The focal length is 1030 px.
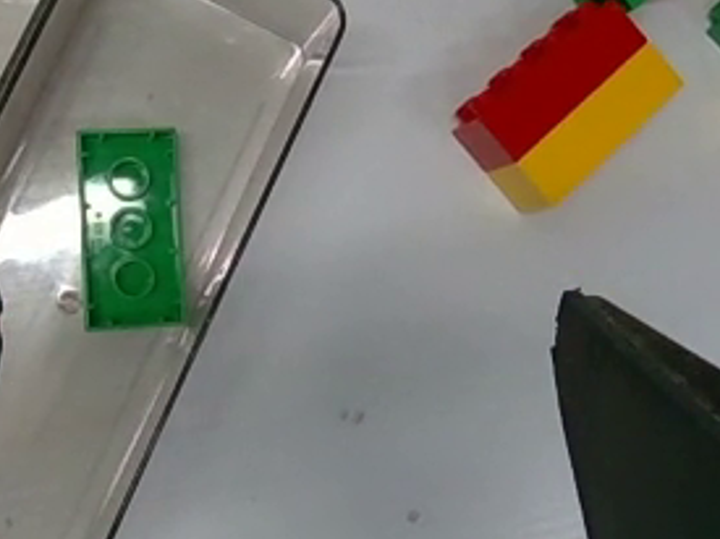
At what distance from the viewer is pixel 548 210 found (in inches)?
14.47

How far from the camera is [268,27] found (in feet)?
1.128

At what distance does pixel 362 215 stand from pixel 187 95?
0.237 feet

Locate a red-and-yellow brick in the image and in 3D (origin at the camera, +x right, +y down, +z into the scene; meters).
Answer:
(569, 100), at (0.068, -0.055, 0.337)

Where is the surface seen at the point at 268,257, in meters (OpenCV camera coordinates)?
(-0.031, -0.004, 0.347)

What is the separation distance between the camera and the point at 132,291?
32.3cm

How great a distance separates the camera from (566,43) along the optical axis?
1.109 feet

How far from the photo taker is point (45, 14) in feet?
0.897

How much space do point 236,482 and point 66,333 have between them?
7.4cm

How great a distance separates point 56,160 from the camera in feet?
1.087

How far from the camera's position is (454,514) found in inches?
14.17

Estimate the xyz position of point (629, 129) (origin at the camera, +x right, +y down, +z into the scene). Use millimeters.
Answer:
(89, -47, 341)

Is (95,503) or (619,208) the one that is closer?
(95,503)

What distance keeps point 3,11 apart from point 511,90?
0.168 m

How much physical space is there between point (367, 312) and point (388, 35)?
0.317ft

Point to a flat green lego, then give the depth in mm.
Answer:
(129,228), 323 mm

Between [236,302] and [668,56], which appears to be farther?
[668,56]

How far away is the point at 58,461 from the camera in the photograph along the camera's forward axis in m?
0.331

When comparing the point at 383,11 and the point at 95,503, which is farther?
the point at 383,11
